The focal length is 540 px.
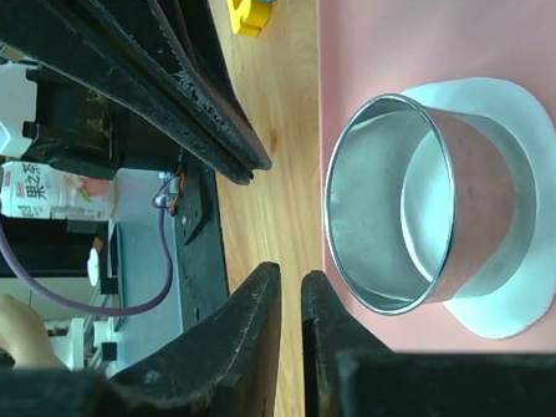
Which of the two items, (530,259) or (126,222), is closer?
(530,259)

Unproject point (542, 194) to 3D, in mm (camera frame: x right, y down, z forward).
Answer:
(83, -4, 161)

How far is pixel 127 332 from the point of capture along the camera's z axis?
0.803m

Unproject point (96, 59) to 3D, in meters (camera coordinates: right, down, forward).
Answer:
(-0.047, -0.039, 0.141)

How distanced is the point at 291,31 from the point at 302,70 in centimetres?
3.5

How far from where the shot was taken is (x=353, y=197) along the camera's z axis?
21.2cm

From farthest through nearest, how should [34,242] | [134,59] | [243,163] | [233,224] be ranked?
[34,242], [233,224], [243,163], [134,59]

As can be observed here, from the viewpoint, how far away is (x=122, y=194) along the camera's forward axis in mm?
891

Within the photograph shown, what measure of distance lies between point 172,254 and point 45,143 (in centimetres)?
18.3

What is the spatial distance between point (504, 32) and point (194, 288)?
0.382 m

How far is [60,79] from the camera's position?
0.455 metres

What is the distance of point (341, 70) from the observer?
279mm

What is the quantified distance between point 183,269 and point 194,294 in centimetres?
4.1

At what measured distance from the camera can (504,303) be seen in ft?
0.567

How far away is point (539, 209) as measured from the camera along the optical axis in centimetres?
16.2

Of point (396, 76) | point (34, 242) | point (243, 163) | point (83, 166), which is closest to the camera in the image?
point (243, 163)

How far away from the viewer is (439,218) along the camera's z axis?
0.661 ft

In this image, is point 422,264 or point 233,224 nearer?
point 422,264

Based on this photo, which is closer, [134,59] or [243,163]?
[134,59]

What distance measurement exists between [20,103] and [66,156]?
52mm

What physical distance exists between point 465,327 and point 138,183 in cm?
65.0

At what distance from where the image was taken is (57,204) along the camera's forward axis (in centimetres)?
92.0

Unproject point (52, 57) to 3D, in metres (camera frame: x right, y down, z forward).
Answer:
(-0.057, -0.038, 0.139)
